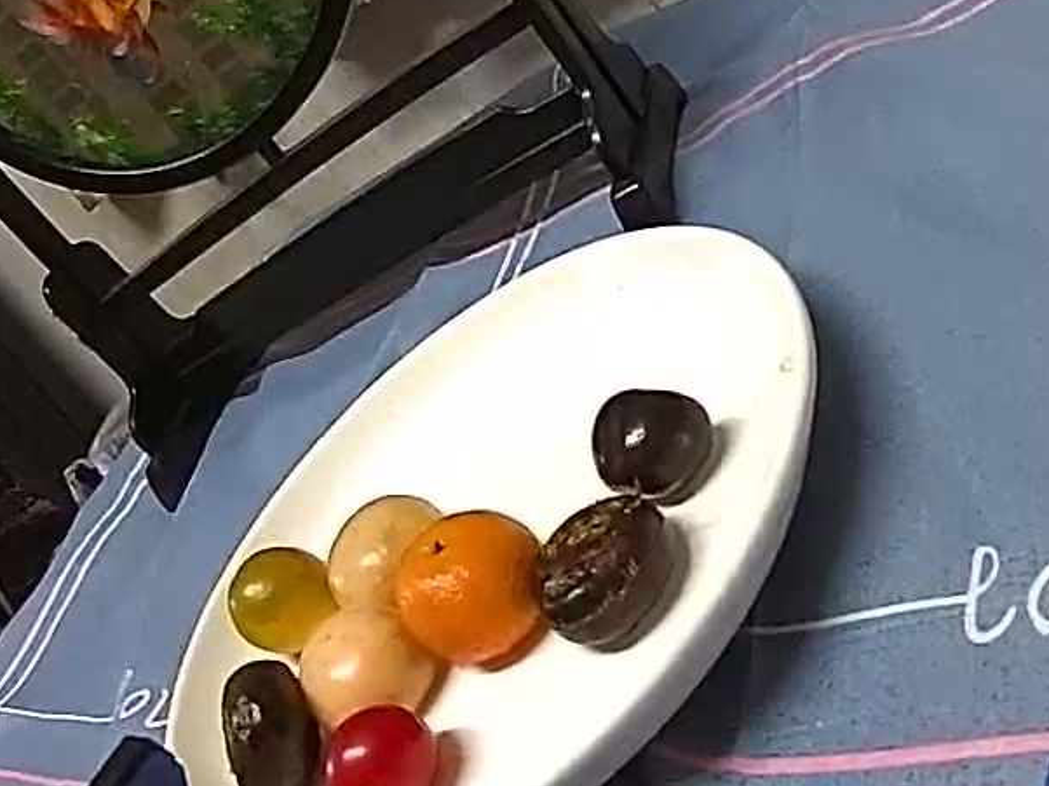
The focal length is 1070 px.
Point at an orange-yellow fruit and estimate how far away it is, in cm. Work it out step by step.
Pixel: (467, 577)
Edges: (460, 512), (471, 665)
Size in the image = sqrt((471 - 460)**2 + (665 - 512)**2) = 153 px
True size ~ 4.3 cm
Depth = focal length * true size / size in the image = 1070 * 4.3 / 153 = 30.1 cm
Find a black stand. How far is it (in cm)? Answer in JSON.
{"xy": [614, 107], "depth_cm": 46.9}
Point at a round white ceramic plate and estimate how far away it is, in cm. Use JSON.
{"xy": [478, 420], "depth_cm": 40.7}
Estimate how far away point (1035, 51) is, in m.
0.34
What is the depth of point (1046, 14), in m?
0.35
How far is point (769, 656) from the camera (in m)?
0.26
